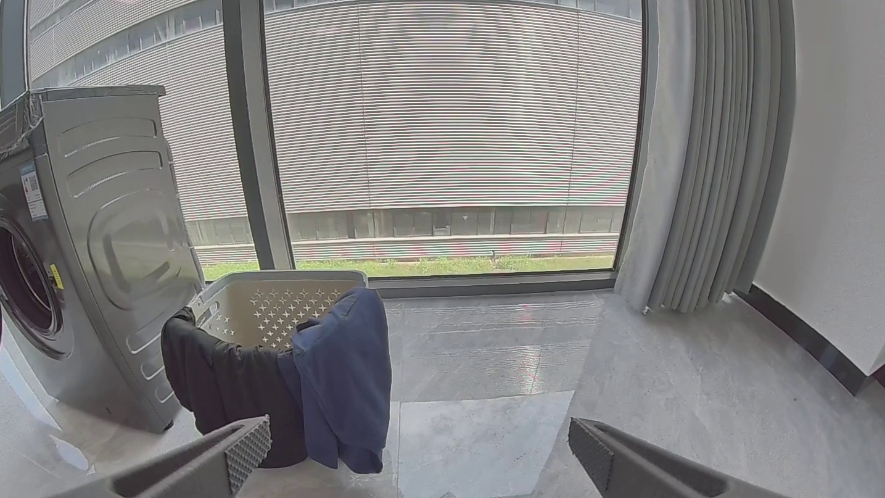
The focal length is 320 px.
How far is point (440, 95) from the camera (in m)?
1.043
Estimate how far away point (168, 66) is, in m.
0.938
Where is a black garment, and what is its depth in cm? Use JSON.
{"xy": [222, 381], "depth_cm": 50.8}
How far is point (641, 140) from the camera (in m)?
1.065
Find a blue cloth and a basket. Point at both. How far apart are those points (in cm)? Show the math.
Blue cloth: at (338, 374), depth ≈ 48.6 cm
Basket: at (251, 308), depth ≈ 76.0 cm
Offset across the image ≈ 29.4 cm
Depth offset = 76.0 - 48.6 = 27.4 cm
Total distance = √(offset across the image² + depth offset²) = √(29.4² + 27.4²) = 40.2 cm
